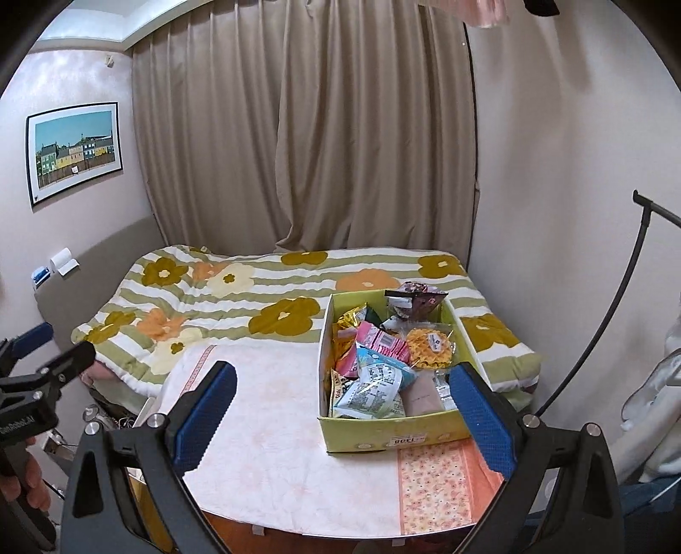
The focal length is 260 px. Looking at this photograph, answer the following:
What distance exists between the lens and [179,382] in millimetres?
503

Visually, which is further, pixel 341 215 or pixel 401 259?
pixel 341 215

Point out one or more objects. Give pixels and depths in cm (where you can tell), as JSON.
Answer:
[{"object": "yellow-green cardboard box", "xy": [395, 433], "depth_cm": 31.6}, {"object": "black curved stand", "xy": [617, 298]}, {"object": "small table", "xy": [276, 452], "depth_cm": 37.4}, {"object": "green-striped flower blanket", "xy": [213, 306], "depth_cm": 111.0}]

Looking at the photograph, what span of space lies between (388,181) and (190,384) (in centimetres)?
137.4

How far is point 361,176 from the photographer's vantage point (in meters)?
1.372

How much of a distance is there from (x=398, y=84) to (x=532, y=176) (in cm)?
85.0

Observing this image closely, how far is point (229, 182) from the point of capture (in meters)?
1.461

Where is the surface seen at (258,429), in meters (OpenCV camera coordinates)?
(-0.151, 0.253, 0.413)

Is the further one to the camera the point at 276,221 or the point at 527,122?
the point at 276,221

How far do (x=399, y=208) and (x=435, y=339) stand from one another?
121.2 cm

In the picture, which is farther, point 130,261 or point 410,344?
point 130,261

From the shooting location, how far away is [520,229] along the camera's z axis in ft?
2.954

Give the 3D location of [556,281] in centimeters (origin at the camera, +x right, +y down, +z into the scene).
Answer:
(75.3, -3.3, 67.7)

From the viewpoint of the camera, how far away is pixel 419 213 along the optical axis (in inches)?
58.63

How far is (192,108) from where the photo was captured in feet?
3.836

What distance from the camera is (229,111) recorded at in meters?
1.194

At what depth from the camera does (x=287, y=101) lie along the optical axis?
1.101 metres

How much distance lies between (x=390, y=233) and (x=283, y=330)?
951 mm
